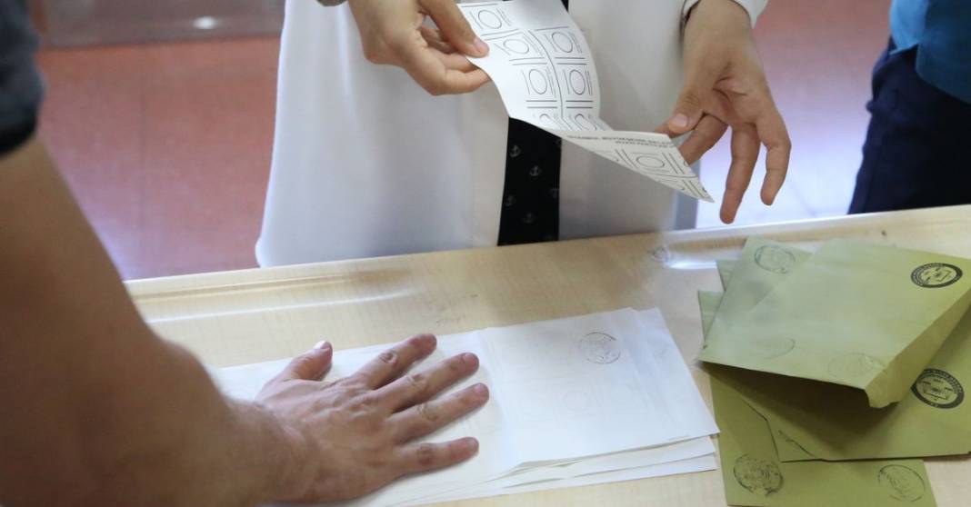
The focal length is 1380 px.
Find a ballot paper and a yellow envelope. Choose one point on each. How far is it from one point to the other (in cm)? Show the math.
Ballot paper: at (552, 406), depth ~ 112.2 cm
Yellow envelope: at (798, 477), depth ~ 107.5 cm
Difference across the image ~ 19.6 cm
Depth difference = 112.2 - 107.5 = 4.7 cm
Straight-line distance = sqrt(difference across the image**2 + depth difference**2) = sqrt(19.6**2 + 4.7**2) = 20.2 cm
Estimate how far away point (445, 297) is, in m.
1.237
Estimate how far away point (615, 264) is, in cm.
128.8
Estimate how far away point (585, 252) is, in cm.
130.2
